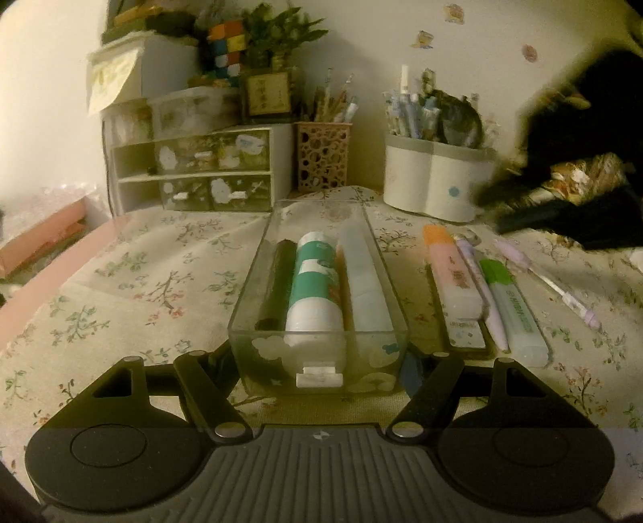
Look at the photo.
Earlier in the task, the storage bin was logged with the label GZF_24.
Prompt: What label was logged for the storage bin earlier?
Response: GZF_24

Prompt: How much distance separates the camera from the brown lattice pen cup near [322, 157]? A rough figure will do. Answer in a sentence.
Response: From the lens, the brown lattice pen cup near [322, 157] is about 38 cm away.

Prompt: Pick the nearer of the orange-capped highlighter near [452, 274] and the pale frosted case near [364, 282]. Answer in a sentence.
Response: Checking the orange-capped highlighter near [452, 274] against the pale frosted case near [364, 282], the one with less depth is the pale frosted case.

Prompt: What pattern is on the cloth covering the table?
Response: Small floral sprigs

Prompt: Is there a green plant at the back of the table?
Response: Yes, there is a leafy green plant at the back.

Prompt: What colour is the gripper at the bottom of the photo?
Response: Black

